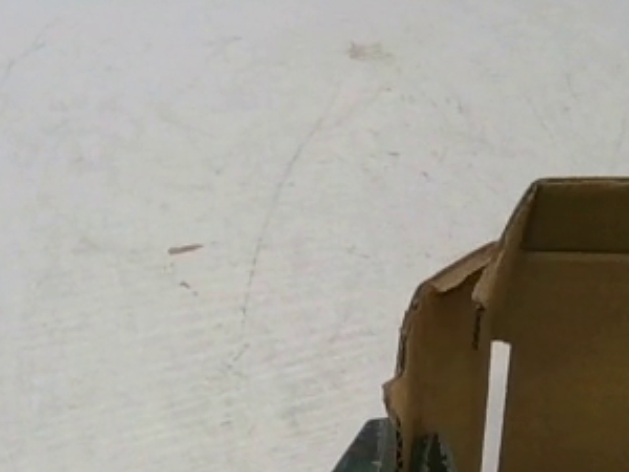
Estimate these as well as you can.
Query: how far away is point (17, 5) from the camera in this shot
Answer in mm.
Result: Approximately 432mm
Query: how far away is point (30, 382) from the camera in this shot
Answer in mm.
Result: Approximately 283mm
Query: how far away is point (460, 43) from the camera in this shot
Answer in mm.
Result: Approximately 380mm
